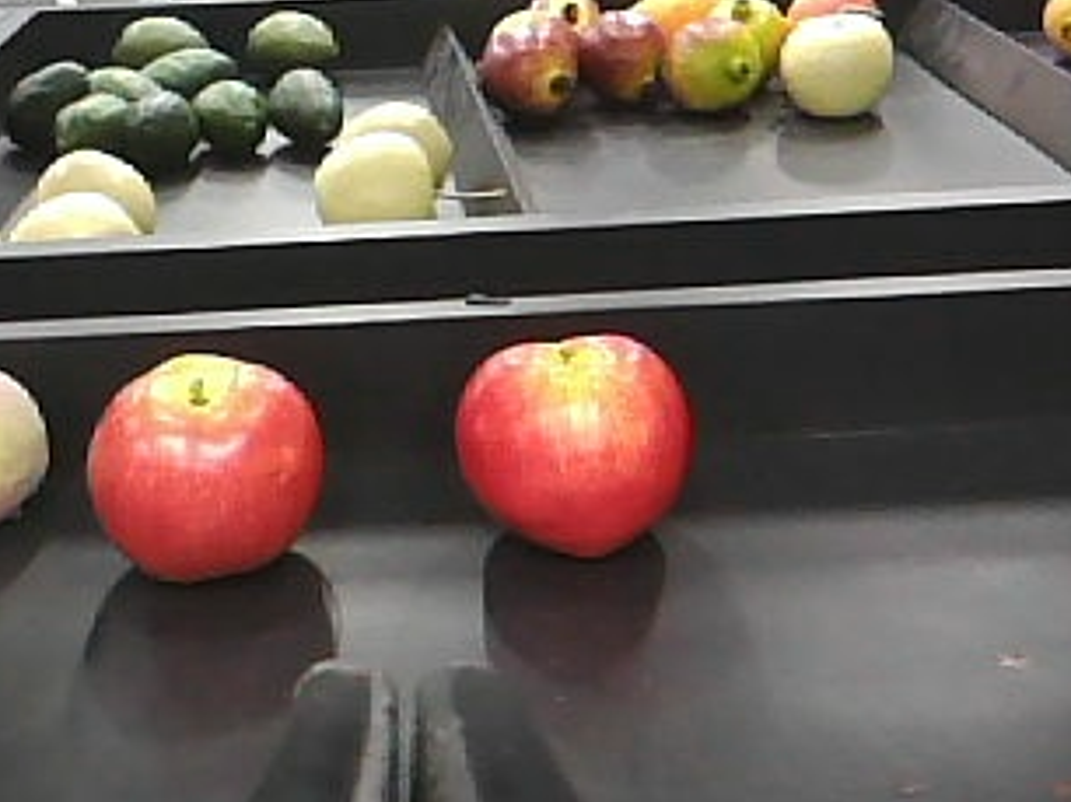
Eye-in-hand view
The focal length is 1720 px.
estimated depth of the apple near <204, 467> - 27.0 inches
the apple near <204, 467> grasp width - 3.8 inches
